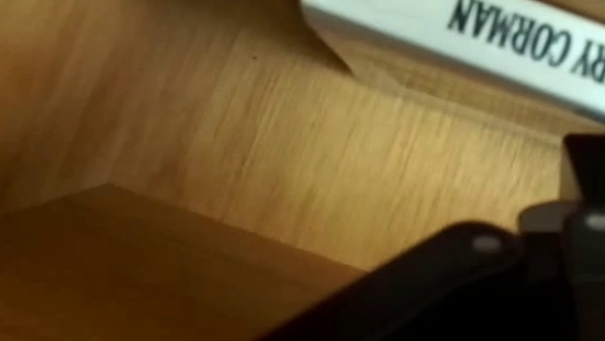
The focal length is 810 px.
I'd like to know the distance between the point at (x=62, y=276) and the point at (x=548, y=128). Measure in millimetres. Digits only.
113
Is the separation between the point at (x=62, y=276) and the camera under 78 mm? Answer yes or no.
No.
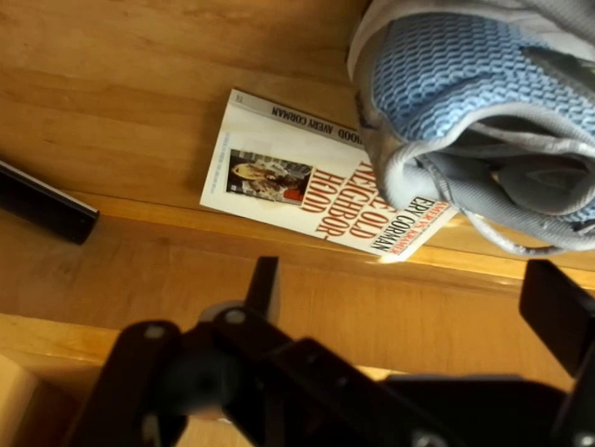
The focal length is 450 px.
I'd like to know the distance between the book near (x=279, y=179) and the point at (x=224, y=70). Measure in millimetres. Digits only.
85
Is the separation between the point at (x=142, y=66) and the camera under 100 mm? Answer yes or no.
No.
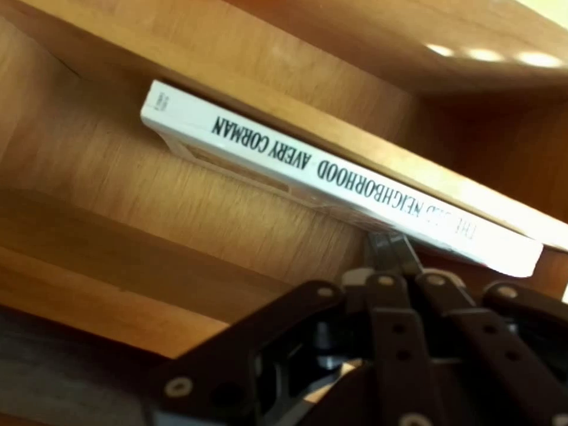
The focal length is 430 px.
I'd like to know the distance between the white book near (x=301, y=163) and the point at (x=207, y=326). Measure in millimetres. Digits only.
72
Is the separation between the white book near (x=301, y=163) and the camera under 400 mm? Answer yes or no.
Yes.
